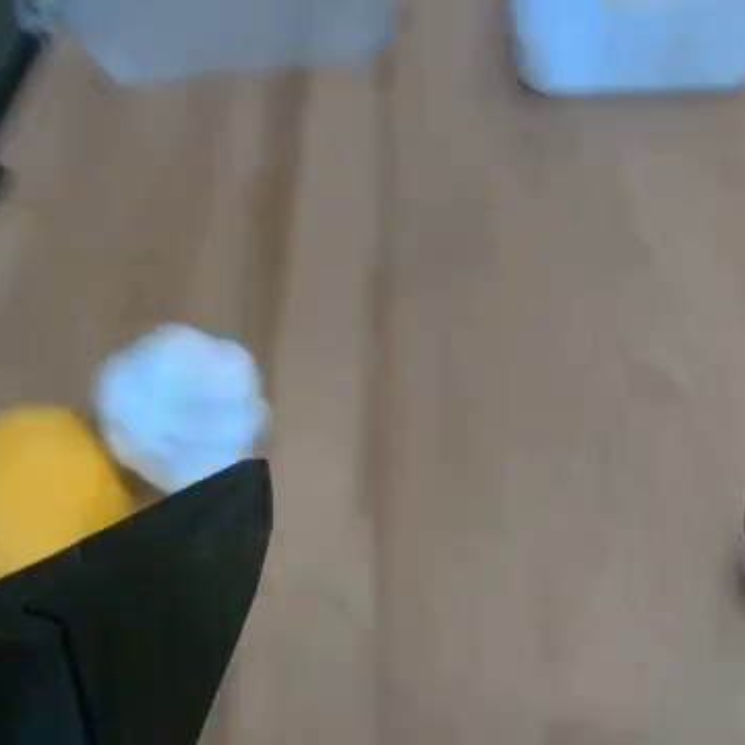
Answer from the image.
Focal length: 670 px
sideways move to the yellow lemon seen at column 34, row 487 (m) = 0.142 left
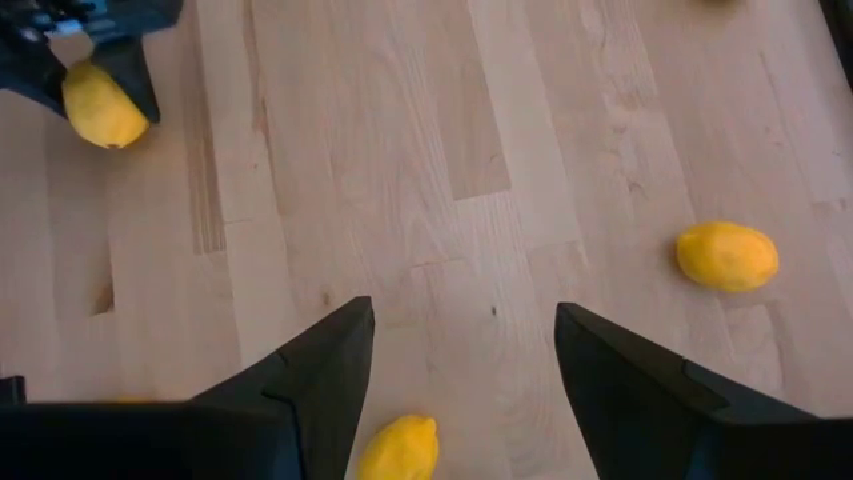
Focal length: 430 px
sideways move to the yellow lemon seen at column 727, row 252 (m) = 0.195 right
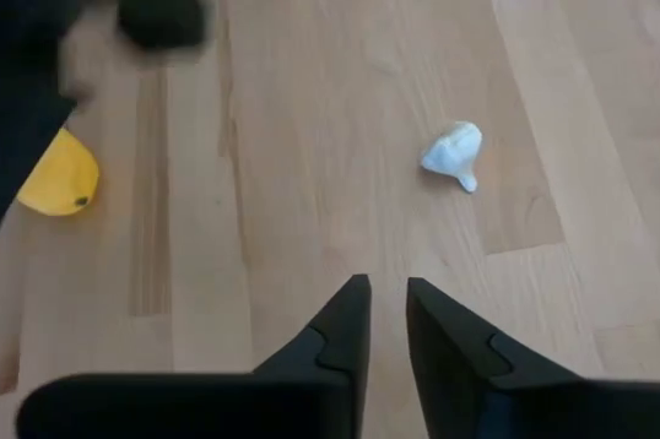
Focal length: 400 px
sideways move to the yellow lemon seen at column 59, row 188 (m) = 0.181 left
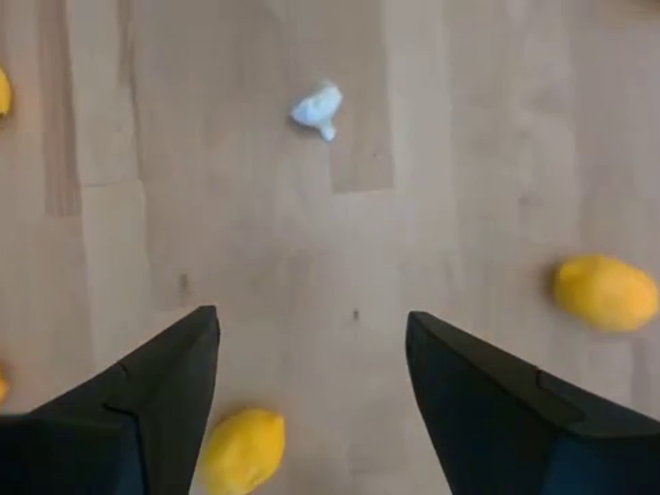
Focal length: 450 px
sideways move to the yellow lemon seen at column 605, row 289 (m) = 0.207 right
